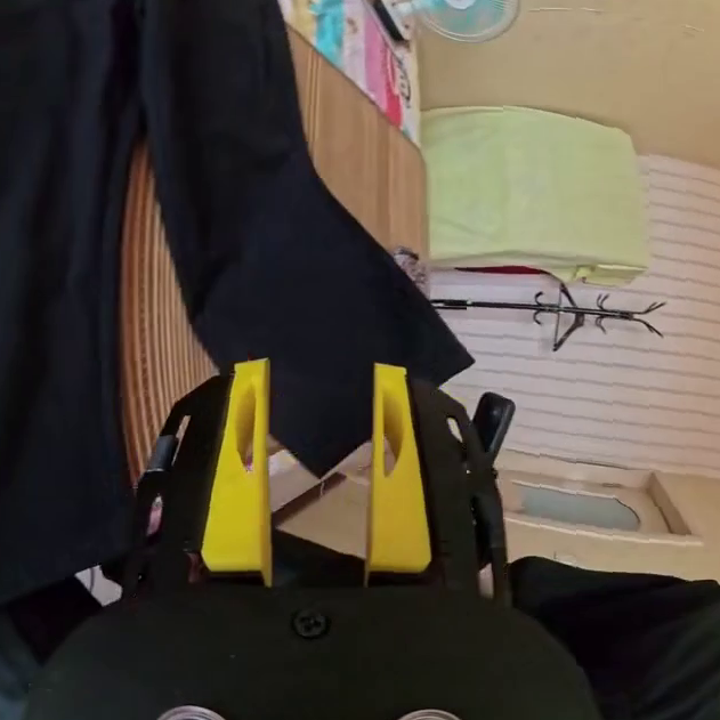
Pixel (126, 147) sits 22 cm from the camera.
Pixel (286, 187) is at a depth of 40 cm.
Looking at pixel (207, 204) and pixel (275, 108), what sits nearer the lens is pixel (207, 204).
